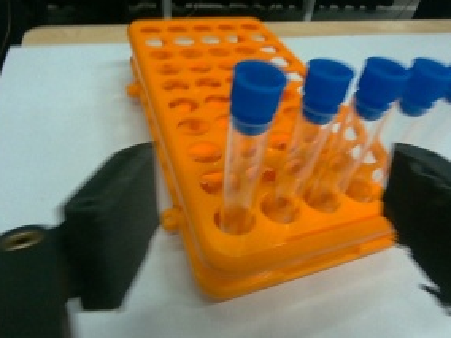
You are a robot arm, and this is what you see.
I'm trying to figure out if the orange rack or the blue cap at x=329, y=76 is closer to the camera. Which?

the blue cap

How wide is the blue cap at x=329, y=76 from the gripper's point of view?

roughly 13mm

What's the length of the vector from the orange rack at x=186, y=49 to the blue cap at x=329, y=76?

roughly 189mm

